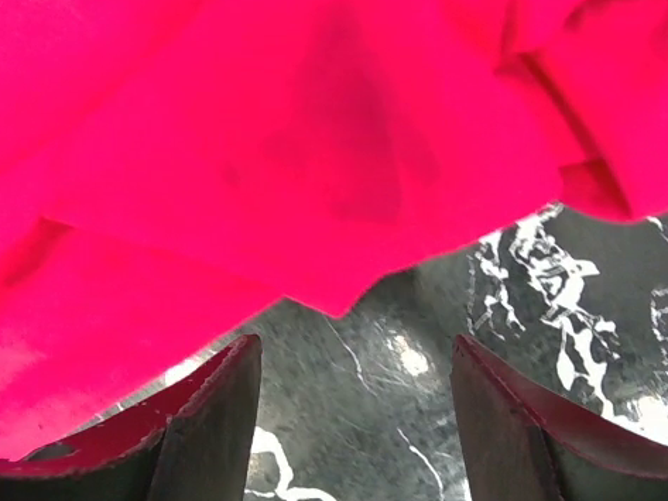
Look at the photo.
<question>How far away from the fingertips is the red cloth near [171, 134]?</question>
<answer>Looks like 0.075 m.</answer>
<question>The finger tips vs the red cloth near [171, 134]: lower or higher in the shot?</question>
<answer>In the shot, the finger tips appear lower than the red cloth near [171, 134].</answer>
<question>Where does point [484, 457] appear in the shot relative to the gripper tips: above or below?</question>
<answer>In the shot, point [484, 457] is below the gripper tips.</answer>
